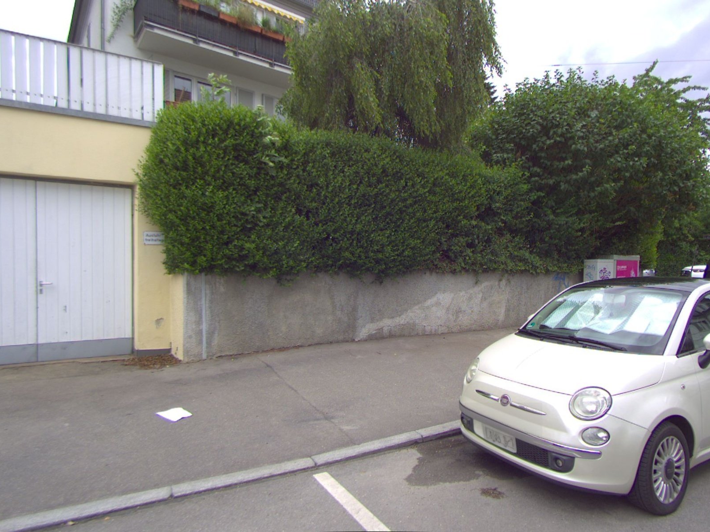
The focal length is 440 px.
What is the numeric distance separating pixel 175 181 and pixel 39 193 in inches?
75.6

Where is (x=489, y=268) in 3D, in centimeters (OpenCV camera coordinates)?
(272, 5, 870)

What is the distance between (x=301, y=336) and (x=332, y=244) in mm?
1491

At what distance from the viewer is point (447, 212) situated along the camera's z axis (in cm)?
789

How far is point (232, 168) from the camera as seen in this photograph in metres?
6.29

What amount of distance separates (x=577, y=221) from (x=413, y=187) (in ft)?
12.9

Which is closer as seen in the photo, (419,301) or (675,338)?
(675,338)

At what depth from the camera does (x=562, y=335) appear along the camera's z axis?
347 centimetres

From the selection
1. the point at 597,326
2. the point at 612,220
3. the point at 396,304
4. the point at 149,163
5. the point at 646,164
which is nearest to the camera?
the point at 597,326

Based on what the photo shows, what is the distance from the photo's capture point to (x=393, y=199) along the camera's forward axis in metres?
7.33

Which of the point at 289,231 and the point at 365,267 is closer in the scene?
the point at 289,231

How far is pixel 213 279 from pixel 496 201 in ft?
17.7

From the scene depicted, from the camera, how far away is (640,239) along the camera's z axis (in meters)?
10.4

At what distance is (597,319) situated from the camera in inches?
150

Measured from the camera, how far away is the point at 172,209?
6.04 meters

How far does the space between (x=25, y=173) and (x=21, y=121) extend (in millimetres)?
645

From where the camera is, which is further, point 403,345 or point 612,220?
point 612,220

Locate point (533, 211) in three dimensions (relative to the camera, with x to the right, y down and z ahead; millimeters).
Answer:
(3891, -1151, 9346)

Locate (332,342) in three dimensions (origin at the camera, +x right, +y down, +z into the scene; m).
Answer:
(-0.36, 1.21, 7.17)

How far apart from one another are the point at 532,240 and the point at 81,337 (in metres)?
8.45

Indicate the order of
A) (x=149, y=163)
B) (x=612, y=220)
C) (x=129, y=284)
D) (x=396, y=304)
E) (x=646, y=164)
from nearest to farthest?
(x=149, y=163) < (x=129, y=284) < (x=396, y=304) < (x=646, y=164) < (x=612, y=220)

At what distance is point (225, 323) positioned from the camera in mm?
6447

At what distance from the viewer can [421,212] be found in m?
7.58
